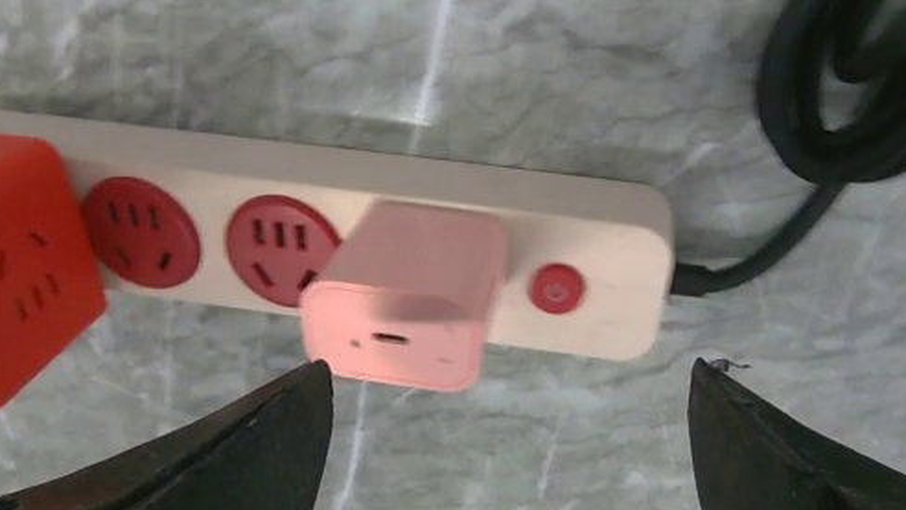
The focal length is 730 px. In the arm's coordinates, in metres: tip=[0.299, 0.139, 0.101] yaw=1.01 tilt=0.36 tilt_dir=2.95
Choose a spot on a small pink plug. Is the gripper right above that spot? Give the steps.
Small pink plug: at (396, 312)
Spot straight below the gripper: (545, 243)
Offset right in the picture ≈ -0.028 m
Offset up in the picture ≈ 0.004 m
Picture right, in the arm's axes = (cos(yaw), sin(yaw)) = (cos(1.01), sin(1.01)) = (0.532, 0.847)
Picture up, in the arm's axes = (-sin(yaw), cos(yaw)) = (-0.847, 0.532)
Move = offset right * picture right + offset up * picture up = -0.028 * (0.532, 0.847) + 0.004 * (-0.847, 0.532) = (-0.018, -0.022) m
New position = tip + move = (0.299, 0.139) + (-0.018, -0.022) = (0.281, 0.117) m
Length of the move = sqrt((-0.018)^2 + (-0.022)^2) = 0.028 m
Lined up (within 0.02 m)? 0.028 >= 0.02, so no
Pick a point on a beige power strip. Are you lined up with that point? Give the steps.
Beige power strip: at (601, 229)
Spot straight below the gripper: (545, 243)
Offset right in the picture ≈ 0.015 m
Offset up in the picture ≈ 0.006 m
Picture right, in the arm's axes = (cos(yaw), sin(yaw)) = (cos(1.01), sin(1.01)) = (0.532, 0.847)
Picture up, in the arm's axes = (-sin(yaw), cos(yaw)) = (-0.847, 0.532)
Move = offset right * picture right + offset up * picture up = 0.015 * (0.532, 0.847) + 0.006 * (-0.847, 0.532) = (0.003, 0.016) m
New position = tip + move = (0.299, 0.139) + (0.003, 0.016) = (0.302, 0.155) m
Length of the move = sqrt(0.003^2 + 0.016^2) = 0.016 m
Lined up (within 0.02 m)? 0.016 < 0.02, so yes
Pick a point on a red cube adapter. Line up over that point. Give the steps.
Red cube adapter: at (15, 286)
Spot straight below the gripper: (545, 243)
Offset right in the picture ≈ -0.135 m
Offset up in the picture ≈ -0.002 m
Picture right, in the arm's axes = (cos(yaw), sin(yaw)) = (cos(1.01), sin(1.01)) = (0.532, 0.847)
Picture up, in the arm's axes = (-sin(yaw), cos(yaw)) = (-0.847, 0.532)
Move = offset right * picture right + offset up * picture up = -0.135 * (0.532, 0.847) + (-0.002) * (-0.847, 0.532) = (-0.070, -0.115) m
New position = tip + move = (0.299, 0.139) + (-0.070, -0.115) = (0.229, 0.024) m
Length of the move = sqrt((-0.070)^2 + (-0.115)^2) = 0.135 m
Lined up to begin with (within 0.02 m)? 0.135 >= 0.02, so no
